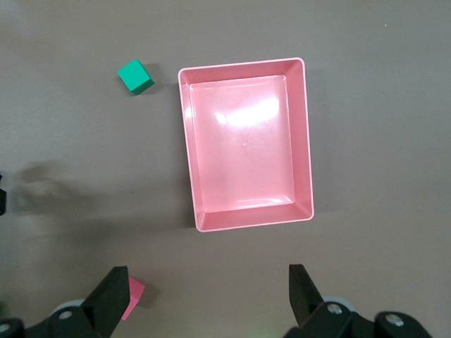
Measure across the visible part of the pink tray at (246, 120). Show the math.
Physical size ~ 32.8 cm
Edge pixels: (240, 63), (255, 225)
Apparent size = sqrt((255 - 240)**2 + (225 - 63)**2) = 163 px
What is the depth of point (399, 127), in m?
0.63
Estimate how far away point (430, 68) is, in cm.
61.6
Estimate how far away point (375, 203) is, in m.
0.66
